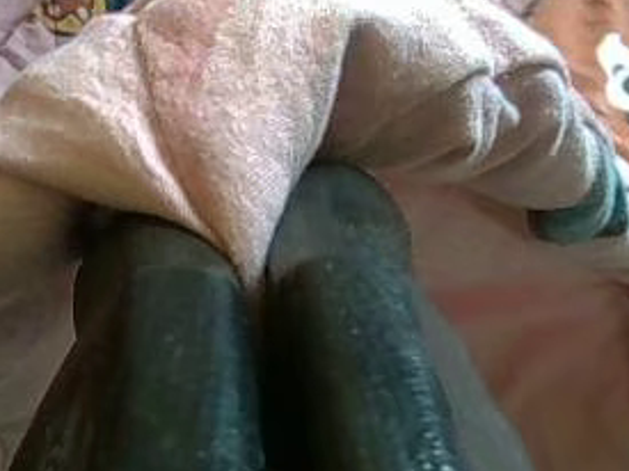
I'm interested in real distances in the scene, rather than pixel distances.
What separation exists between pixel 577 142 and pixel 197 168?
6.4 cm

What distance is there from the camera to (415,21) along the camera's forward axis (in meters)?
0.098

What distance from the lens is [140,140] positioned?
80 millimetres

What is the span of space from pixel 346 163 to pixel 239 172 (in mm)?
22

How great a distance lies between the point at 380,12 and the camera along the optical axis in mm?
94

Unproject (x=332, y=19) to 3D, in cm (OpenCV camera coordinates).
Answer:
(0.1, -2.1, 9.1)

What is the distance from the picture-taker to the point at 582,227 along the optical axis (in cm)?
14.2

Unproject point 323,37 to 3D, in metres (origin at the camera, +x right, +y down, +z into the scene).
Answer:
(0.001, -0.020, 0.091)

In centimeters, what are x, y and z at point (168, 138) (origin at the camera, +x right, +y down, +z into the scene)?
(-1.3, -0.9, 8.1)

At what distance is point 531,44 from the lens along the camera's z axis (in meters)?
0.115

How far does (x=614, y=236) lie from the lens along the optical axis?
149 millimetres

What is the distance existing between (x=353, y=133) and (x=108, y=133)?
0.031m

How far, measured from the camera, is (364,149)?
10.3 centimetres

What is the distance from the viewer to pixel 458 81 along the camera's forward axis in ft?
0.334

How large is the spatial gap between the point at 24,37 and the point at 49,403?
1.931 feet

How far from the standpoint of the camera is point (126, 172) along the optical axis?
78mm
